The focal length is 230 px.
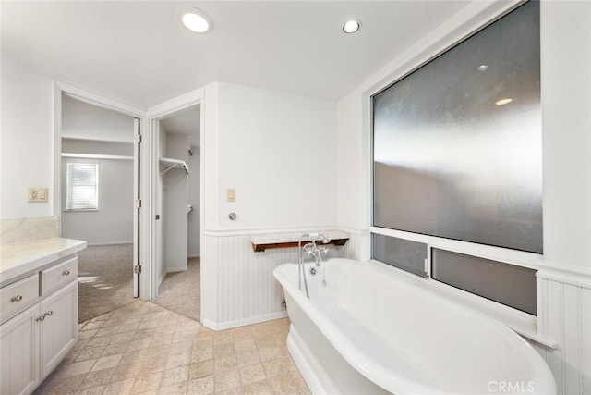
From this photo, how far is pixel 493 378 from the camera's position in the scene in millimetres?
957

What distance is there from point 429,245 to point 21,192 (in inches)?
121

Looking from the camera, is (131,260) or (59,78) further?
(131,260)

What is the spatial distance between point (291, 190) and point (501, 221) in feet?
5.44

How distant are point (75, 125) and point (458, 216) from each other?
5498 mm

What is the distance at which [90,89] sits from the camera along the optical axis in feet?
7.04

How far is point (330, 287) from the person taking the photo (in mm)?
2066

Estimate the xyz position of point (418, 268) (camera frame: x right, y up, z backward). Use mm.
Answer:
(958, -552, -1755)

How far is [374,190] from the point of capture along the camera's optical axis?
2.21 metres

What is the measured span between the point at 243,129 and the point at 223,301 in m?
1.65

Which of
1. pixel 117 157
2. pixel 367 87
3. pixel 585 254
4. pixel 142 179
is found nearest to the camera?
pixel 585 254

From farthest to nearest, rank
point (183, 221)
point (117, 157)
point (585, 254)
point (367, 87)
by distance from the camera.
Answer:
point (117, 157), point (183, 221), point (367, 87), point (585, 254)

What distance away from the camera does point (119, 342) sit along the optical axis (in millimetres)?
1894

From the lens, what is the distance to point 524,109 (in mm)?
1134

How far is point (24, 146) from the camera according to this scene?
5.68 ft

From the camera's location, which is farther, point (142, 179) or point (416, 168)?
point (142, 179)

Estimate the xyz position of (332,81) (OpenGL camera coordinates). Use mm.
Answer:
(352, 1088, -2129)

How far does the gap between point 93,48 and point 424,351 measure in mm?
2945

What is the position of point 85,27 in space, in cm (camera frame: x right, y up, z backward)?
(-131, 106, -141)

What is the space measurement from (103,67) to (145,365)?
2.32 metres

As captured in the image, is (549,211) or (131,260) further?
(131,260)

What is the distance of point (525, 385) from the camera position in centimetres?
72

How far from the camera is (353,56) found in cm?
174
